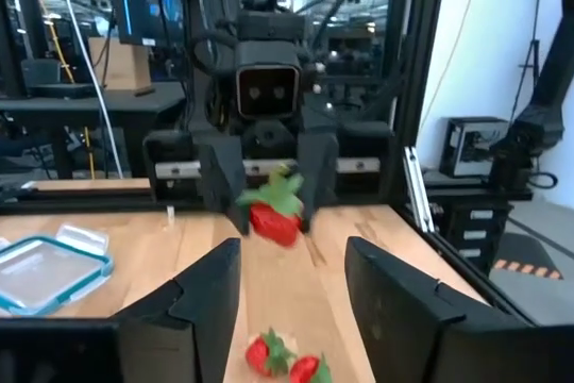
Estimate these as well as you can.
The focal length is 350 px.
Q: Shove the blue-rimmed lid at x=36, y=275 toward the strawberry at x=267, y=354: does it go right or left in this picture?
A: right
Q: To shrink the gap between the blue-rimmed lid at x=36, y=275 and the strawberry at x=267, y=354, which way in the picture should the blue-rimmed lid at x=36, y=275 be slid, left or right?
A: right
